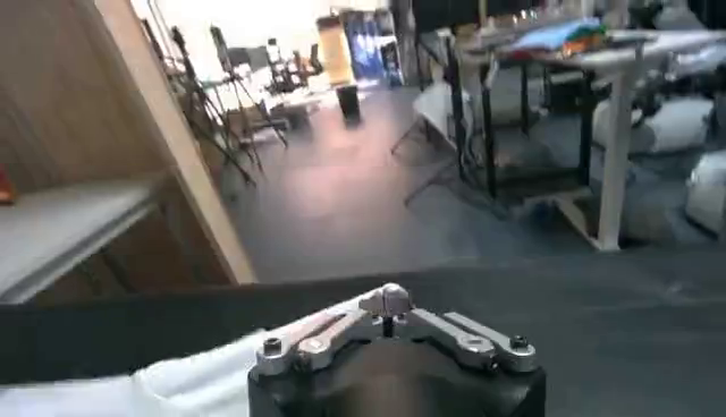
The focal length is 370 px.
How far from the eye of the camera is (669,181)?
1988 millimetres

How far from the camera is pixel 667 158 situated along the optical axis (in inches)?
87.30

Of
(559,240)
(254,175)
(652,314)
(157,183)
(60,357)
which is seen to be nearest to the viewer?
(652,314)

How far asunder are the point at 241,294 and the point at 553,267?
33.5cm

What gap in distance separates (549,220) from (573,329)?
1.821 meters

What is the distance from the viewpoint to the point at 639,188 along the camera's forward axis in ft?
6.489

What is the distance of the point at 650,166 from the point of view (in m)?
2.178

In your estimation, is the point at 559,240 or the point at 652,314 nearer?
the point at 652,314

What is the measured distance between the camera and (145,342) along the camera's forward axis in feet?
1.277

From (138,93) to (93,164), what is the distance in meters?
0.603

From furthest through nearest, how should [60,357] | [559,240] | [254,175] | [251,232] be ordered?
[254,175], [251,232], [559,240], [60,357]

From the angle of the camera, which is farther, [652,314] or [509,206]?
[509,206]

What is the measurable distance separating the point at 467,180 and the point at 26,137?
7.252 ft

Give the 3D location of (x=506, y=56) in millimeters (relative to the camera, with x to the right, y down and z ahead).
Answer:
(673, -752, 1758)

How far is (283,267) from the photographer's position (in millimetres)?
2132

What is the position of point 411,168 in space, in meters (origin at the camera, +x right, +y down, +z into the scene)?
(0.373, -0.370, 3.048)

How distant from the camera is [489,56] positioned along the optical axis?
74.88 inches

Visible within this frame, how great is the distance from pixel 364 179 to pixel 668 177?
1.974 meters

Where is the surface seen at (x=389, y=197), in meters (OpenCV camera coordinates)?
(0.169, -0.110, 2.634)

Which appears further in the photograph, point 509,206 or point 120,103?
point 509,206

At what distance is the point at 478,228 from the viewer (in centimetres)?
202.0

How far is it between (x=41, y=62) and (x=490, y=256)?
72.72 inches

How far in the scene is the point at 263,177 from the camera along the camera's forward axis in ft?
11.898
